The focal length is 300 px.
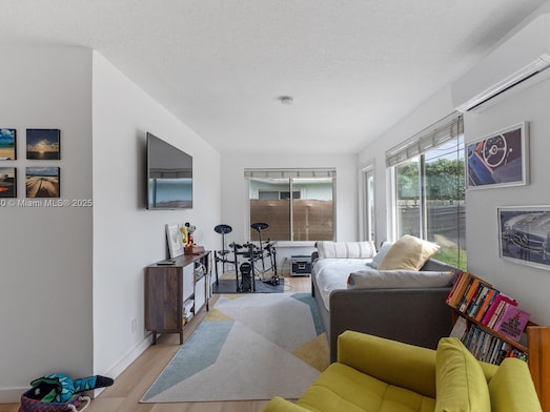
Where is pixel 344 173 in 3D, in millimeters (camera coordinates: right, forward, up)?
(1478, 6294, 676)

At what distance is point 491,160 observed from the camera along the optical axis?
2.02m

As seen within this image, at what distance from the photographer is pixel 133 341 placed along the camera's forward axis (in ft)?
9.09

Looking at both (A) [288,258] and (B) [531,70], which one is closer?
(B) [531,70]

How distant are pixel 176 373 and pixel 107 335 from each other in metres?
0.60

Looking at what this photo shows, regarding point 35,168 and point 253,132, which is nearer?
point 35,168

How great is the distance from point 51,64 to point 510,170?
3.20 meters

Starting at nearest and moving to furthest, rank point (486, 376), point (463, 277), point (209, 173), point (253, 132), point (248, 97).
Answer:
point (486, 376) < point (463, 277) < point (248, 97) < point (253, 132) < point (209, 173)

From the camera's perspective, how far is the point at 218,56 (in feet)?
7.36

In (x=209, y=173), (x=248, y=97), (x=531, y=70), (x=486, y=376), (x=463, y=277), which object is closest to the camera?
(x=486, y=376)

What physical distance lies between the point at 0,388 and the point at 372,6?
344cm

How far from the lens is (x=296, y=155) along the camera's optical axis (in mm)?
6332

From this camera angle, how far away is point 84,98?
2.25 meters

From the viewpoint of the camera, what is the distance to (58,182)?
225 cm

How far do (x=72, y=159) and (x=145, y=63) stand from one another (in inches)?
35.7

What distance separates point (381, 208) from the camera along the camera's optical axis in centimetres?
459

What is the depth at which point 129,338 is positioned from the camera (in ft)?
8.91

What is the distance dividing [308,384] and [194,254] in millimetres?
2078

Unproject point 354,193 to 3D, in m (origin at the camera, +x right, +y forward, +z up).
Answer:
(1.69, 6.26, 0.25)

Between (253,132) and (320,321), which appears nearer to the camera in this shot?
(320,321)

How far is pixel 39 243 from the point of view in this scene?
2.23m

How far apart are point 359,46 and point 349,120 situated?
183 cm

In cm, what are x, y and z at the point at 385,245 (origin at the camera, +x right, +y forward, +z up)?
(147, 393, -52)
